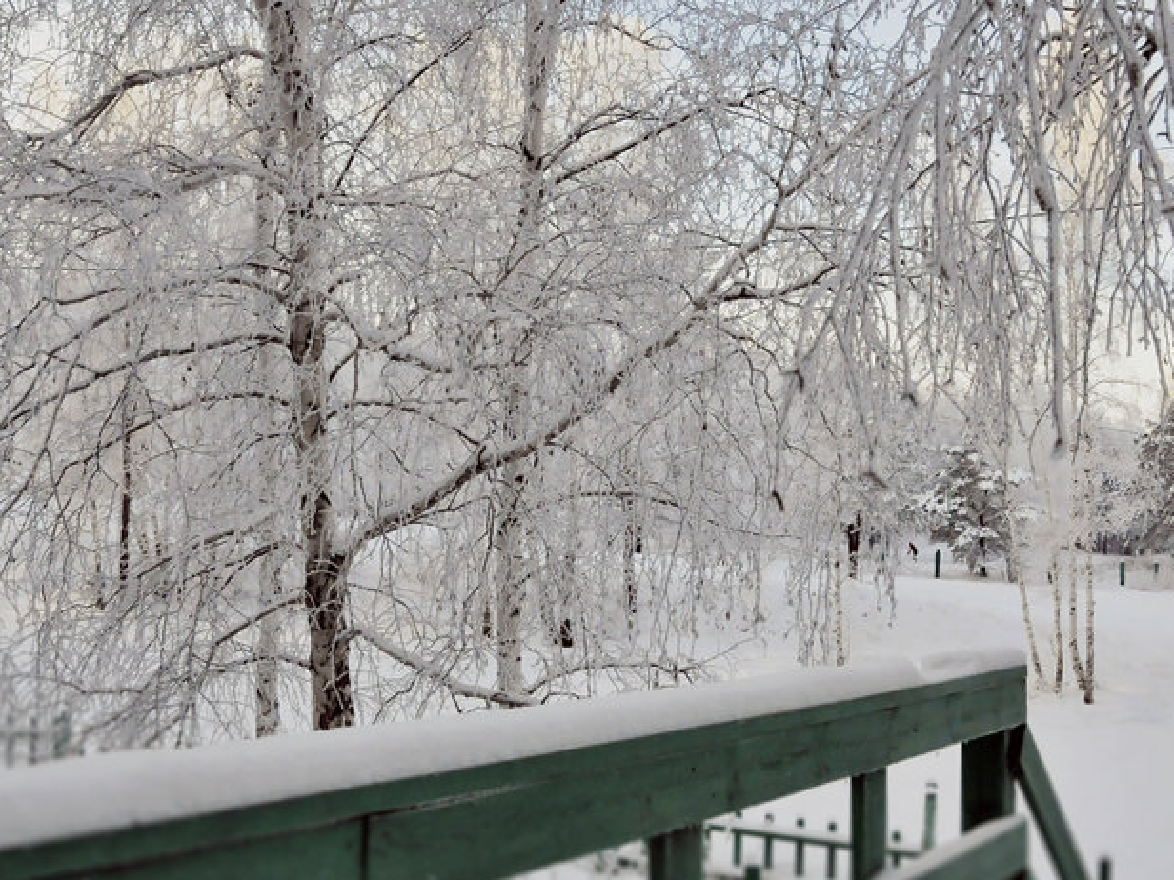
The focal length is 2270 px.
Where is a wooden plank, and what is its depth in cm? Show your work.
Position in the image: (660, 789)
Endpoints: (370, 863), (1020, 690)
Size in pixels = √((1020 − 370)² + (863 − 690)²) = 673 px
Actual size ≈ 147.6 cm
Distance from the camera = focal length × actual size ÷ size in pixels = 2270 × 147.6 ÷ 673 = 497.8 cm
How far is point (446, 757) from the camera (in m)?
4.57
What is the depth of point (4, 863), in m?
3.85
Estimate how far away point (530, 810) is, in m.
4.73
